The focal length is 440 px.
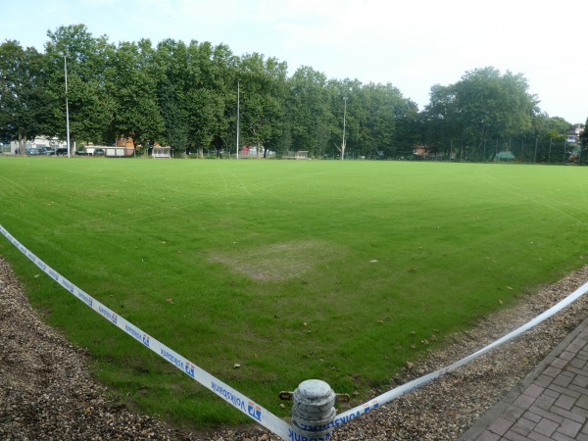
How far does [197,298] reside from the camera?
6.67 meters

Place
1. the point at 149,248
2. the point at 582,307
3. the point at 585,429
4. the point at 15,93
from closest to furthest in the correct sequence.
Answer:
the point at 585,429 < the point at 582,307 < the point at 149,248 < the point at 15,93

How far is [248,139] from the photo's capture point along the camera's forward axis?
7750 centimetres

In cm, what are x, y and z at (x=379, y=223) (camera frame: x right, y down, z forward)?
(249, 10, 1282)

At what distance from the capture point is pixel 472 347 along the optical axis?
216 inches

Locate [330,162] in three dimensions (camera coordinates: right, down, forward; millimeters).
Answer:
(5304, -8415, 63594)

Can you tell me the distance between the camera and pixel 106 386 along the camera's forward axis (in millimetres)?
4367

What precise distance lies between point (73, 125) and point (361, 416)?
2675 inches

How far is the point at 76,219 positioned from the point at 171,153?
195 feet

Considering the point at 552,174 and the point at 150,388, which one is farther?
the point at 552,174

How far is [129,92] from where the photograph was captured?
211ft

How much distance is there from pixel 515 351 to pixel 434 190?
17701 mm

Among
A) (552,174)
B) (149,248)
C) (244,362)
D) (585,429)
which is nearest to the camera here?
(585,429)

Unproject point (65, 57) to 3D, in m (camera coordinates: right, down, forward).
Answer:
(-30.07, -21.44, 57.91)

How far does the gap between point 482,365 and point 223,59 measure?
249 ft

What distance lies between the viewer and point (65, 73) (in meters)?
60.9

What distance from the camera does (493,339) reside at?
18.9ft

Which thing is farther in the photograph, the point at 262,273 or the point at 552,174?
the point at 552,174

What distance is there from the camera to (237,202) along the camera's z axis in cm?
1667

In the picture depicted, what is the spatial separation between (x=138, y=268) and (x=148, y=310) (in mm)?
2083

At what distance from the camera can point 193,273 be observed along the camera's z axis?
7816 millimetres

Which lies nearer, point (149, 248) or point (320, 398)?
point (320, 398)

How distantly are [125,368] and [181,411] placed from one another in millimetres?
1070
